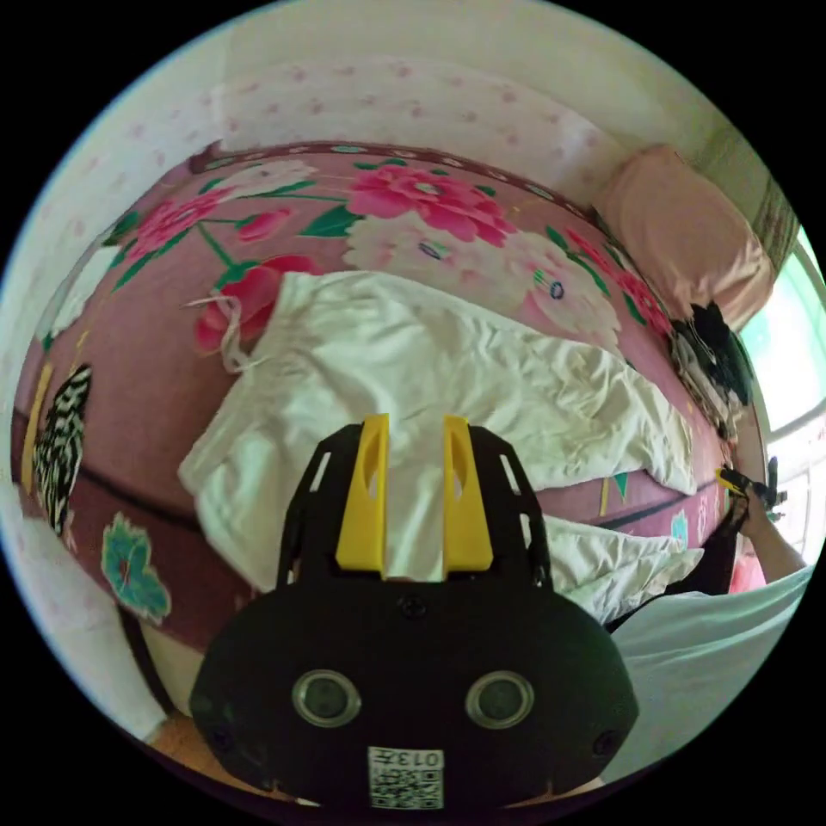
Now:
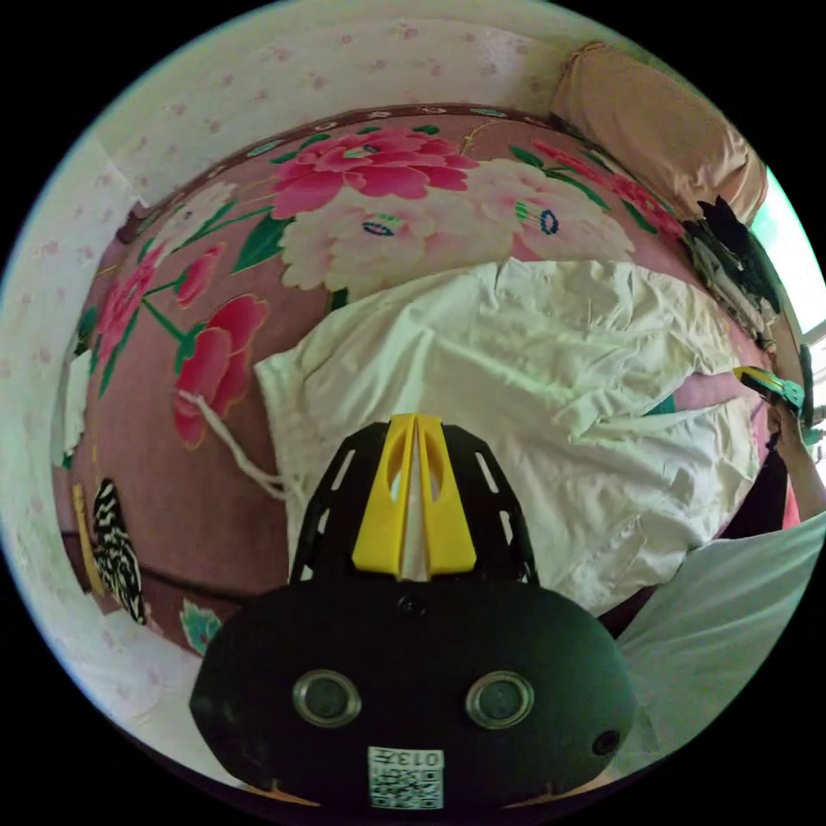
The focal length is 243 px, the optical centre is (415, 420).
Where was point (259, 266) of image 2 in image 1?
[325, 239]
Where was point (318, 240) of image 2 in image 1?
[380, 241]
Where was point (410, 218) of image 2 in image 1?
[456, 253]
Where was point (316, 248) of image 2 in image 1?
[377, 245]
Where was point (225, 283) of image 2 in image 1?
[289, 240]
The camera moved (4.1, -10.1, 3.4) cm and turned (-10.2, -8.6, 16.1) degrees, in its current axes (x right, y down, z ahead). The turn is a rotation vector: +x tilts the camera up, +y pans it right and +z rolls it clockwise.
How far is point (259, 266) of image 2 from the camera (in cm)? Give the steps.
In image 1: (325, 239)
Lens distortion: too large to triangulate
Depth ≈ 31.6 cm
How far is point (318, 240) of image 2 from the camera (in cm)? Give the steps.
In image 1: (380, 241)
Lens distortion: too large to triangulate
Depth ≈ 32.0 cm
